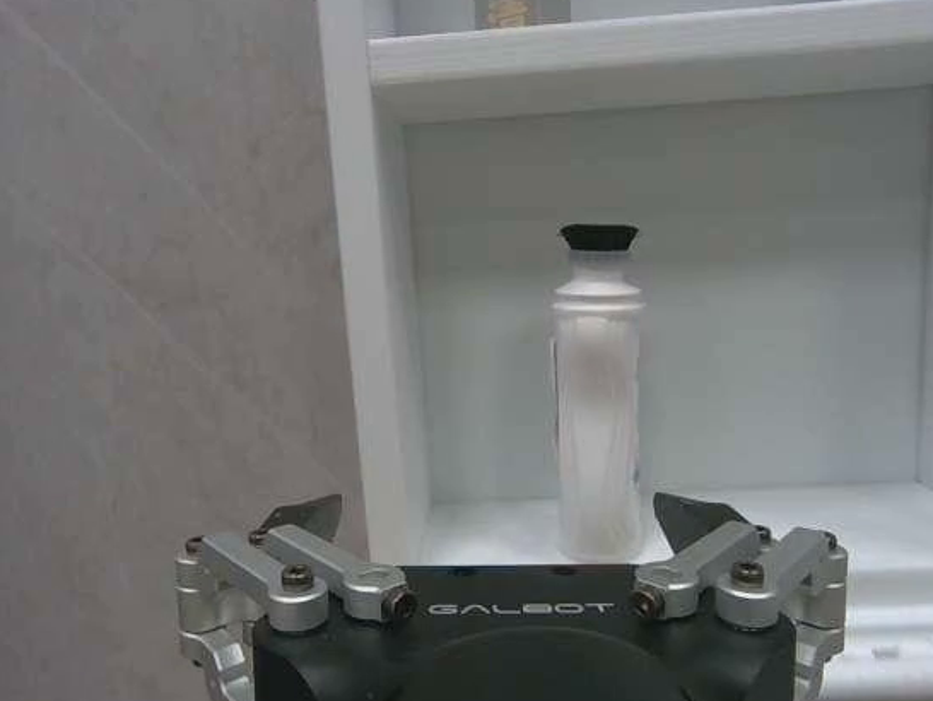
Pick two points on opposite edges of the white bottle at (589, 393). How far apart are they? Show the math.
Actual size ≈ 3.5 cm
Edge pixels: (556, 393), (638, 393)
Size in pixels = 638 − 556 = 82 px
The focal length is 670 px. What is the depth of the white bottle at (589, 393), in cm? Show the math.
Depth = focal length × actual size / size in pixels = 670 × 3.5 / 82 = 28.6 cm
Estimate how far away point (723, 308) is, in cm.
35.2
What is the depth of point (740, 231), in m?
0.344
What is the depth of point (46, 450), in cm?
39.4
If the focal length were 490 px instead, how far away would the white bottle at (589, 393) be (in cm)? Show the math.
Depth = focal length × actual size / size in pixels = 490 × 3.5 / 82 = 20.9 cm
